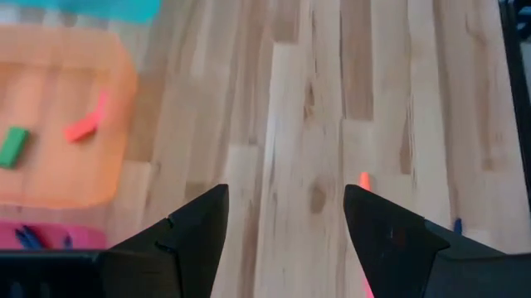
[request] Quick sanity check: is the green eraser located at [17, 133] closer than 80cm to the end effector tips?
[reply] Yes.
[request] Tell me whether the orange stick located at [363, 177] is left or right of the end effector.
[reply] Going by the photo, right.
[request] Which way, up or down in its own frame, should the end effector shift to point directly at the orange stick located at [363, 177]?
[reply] You'd move down.
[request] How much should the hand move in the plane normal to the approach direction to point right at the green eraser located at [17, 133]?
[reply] You'd move 30.0cm to the left and 3.0cm down.
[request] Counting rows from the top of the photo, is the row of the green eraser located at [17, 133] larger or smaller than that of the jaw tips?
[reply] The row number is smaller for the green eraser located at [17, 133].
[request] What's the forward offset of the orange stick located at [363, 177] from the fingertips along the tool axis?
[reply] Roughly 18.7cm.
